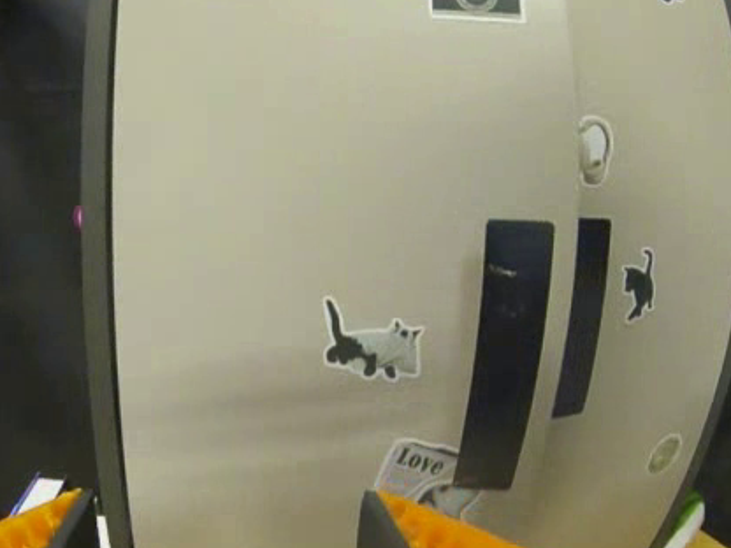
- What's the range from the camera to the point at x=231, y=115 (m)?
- Its depth is about 0.272m.
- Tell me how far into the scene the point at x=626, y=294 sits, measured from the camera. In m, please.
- About 0.370m.
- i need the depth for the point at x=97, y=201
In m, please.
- It's about 0.285m away.
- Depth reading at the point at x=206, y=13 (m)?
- It's 0.262m away.
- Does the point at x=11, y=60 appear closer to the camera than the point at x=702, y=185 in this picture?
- no
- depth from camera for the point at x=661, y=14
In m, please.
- It's 0.341m away.
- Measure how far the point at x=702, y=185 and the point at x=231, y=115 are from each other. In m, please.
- It comes to 0.345m.
